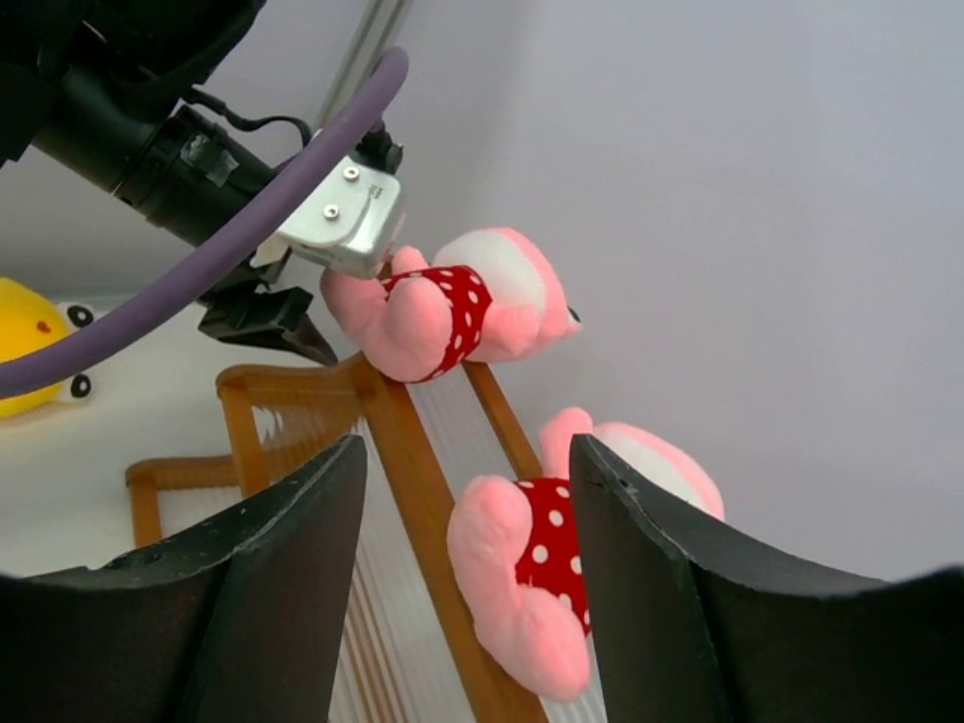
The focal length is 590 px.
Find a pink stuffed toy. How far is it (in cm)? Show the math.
Position in the image: (487, 302)
Opposite edges: (343, 331), (557, 279)
Apparent size = √((557 − 343)² + (331 − 279)²) = 220 px
Actual size ≈ 14.9 cm
Depth = focal length × actual size ÷ apparent size = 590 × 14.9 ÷ 220 = 40.0 cm
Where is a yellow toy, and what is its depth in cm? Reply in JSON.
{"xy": [35, 323], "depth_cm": 49.5}
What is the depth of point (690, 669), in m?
0.068
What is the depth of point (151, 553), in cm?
7.7
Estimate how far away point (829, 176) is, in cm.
44.1
